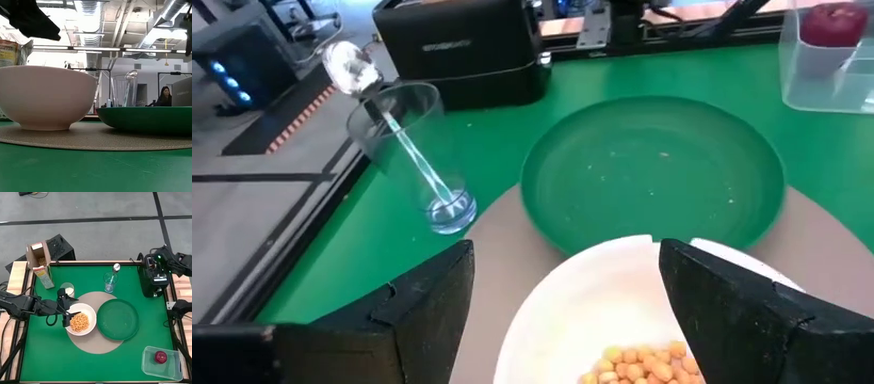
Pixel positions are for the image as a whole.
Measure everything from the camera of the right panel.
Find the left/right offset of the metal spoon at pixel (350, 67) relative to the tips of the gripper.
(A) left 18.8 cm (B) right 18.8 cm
(A)
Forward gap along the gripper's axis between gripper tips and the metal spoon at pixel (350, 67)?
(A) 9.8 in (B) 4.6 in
(A)
